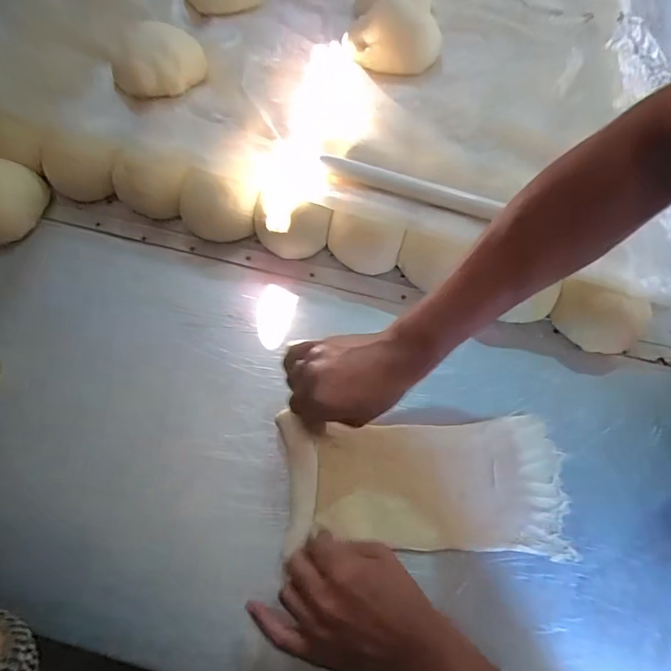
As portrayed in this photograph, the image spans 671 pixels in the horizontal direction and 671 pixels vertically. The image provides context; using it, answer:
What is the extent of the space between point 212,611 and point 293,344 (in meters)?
0.250

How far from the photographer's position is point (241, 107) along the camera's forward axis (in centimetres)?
56.1

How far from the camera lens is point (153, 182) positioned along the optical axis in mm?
517

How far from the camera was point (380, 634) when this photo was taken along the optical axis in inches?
12.67

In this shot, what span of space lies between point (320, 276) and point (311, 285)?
0.016 metres

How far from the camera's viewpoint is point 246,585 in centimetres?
40.4

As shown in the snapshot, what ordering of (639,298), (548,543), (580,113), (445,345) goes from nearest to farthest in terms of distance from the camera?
(445,345) → (548,543) → (639,298) → (580,113)

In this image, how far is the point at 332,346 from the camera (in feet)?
1.332

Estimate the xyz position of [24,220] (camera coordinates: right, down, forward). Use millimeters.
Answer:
(-386, -143, 549)

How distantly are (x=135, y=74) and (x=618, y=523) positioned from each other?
0.753 metres

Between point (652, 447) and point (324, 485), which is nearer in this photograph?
point (324, 485)

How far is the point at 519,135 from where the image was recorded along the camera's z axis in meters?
0.545

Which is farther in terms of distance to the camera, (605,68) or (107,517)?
(605,68)

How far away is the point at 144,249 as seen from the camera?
55.1cm

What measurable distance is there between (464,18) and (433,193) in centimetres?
30.6

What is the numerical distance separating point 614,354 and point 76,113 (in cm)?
69.8

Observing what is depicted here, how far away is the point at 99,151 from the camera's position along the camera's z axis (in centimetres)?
52.6

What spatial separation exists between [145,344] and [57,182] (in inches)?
10.79

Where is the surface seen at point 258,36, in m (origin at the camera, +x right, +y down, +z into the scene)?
(-0.101, -0.392, 0.578)

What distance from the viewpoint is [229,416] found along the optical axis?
469 millimetres

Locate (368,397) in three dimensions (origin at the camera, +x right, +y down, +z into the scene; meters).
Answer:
(0.028, 0.054, 0.379)

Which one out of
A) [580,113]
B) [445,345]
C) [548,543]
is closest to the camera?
[445,345]
